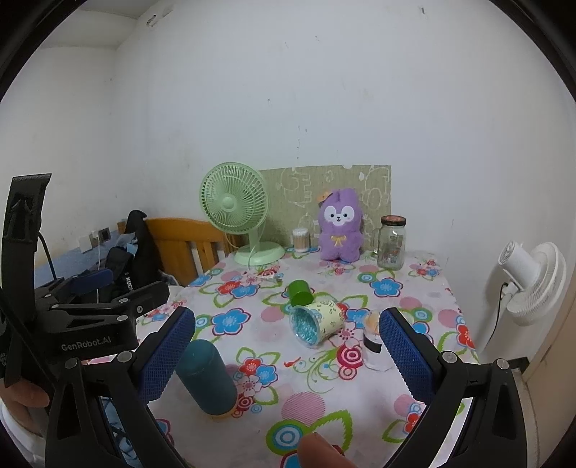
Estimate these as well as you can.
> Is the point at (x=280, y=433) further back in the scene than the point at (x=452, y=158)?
no
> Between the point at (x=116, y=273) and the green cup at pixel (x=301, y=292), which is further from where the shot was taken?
I'd go with the point at (x=116, y=273).
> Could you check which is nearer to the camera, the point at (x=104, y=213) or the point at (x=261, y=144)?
Going with the point at (x=261, y=144).
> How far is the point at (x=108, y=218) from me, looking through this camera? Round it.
The point at (x=108, y=218) sits about 112 cm away.
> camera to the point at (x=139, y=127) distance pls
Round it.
The depth is 87 cm.
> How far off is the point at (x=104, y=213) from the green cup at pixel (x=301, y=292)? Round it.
About 142 cm, straight-line.
